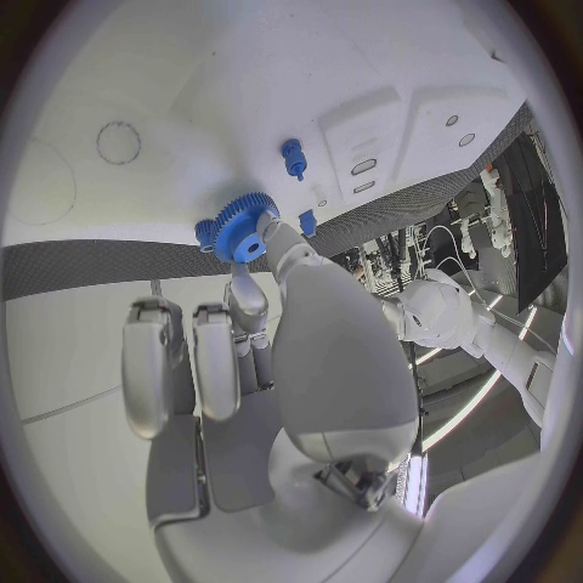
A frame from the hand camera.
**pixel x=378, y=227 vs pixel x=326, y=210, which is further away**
pixel x=378, y=227

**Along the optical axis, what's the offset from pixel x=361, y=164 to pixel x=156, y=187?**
-1.6 inches

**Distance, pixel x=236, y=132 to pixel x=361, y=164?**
4.2 inches

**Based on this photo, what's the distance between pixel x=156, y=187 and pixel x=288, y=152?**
3.5 inches

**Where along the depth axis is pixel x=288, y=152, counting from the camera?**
3.7 inches

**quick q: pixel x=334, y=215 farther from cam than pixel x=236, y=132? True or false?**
true

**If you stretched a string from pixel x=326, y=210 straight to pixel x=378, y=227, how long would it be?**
10.6 inches

